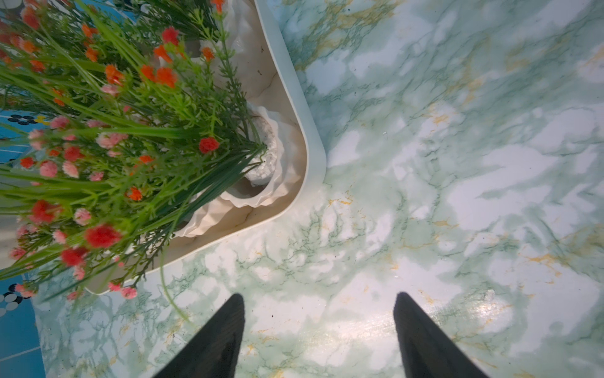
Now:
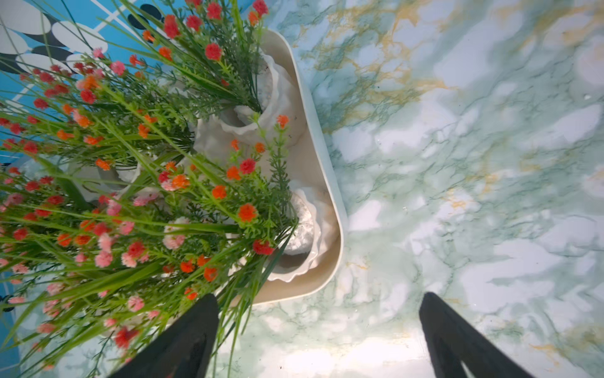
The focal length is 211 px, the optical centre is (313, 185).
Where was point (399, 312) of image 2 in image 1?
[386, 243]
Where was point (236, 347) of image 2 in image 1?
hidden
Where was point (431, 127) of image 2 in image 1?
[407, 41]
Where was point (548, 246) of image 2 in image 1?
[542, 148]
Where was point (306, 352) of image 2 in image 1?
[296, 297]
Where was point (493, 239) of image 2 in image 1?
[480, 150]
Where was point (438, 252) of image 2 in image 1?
[422, 174]
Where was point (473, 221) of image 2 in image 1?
[458, 134]
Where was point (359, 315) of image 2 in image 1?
[346, 252]
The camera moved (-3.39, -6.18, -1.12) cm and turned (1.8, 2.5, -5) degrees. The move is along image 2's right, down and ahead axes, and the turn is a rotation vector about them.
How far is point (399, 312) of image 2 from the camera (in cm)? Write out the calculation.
In image 1: (386, 243)
Lens distortion: small, but non-square pixels can throw off triangulation
Estimated depth ≈ 23.4 cm
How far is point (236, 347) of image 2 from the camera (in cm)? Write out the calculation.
In image 1: hidden, so can't triangulate
Estimated depth ≈ 29.0 cm
